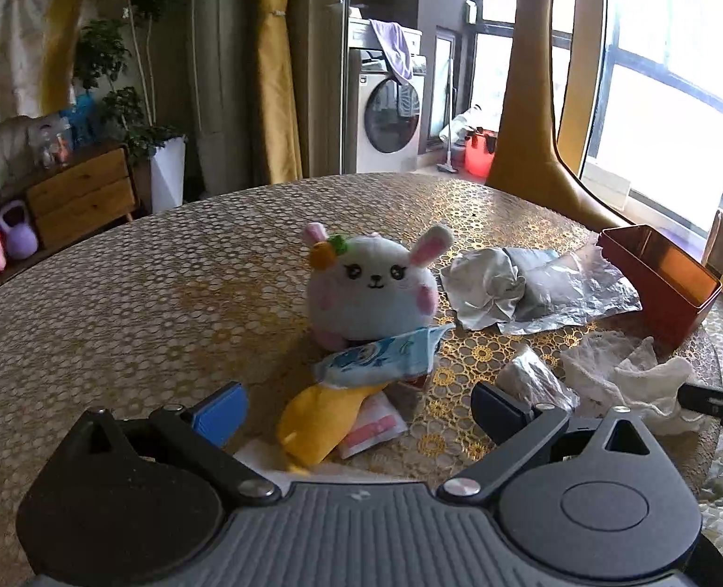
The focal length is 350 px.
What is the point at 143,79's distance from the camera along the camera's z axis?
3.910 ft

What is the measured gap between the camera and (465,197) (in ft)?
2.000

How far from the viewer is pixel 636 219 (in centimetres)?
187.1

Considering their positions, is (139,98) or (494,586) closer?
(494,586)

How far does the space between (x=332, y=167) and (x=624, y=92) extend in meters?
2.099

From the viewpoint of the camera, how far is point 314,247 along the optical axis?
0.908 ft

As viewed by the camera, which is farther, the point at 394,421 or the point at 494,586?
the point at 394,421

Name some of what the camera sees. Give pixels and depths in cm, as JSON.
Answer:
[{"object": "blue wrapper", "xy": [382, 359], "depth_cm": 21.7}, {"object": "pink-and-white sachet", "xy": [373, 429], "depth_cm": 23.4}, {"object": "yellow soft toy", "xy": [326, 420], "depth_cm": 21.1}, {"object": "round plush bunny", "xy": [370, 289], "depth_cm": 26.2}]

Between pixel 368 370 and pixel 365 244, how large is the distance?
0.344ft

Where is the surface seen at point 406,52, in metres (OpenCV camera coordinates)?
(0.263, -1.393, 1.663)

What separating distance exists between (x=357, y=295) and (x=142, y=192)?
1.640m

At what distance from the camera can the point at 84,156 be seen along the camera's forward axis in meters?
1.103

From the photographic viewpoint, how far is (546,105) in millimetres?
727

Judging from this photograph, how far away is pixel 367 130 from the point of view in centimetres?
179.2

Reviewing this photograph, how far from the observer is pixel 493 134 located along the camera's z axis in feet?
7.311

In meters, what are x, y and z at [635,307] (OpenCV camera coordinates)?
(0.283, 0.012, 0.281)

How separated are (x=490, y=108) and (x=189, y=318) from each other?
2.852 meters

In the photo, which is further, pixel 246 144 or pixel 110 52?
pixel 246 144
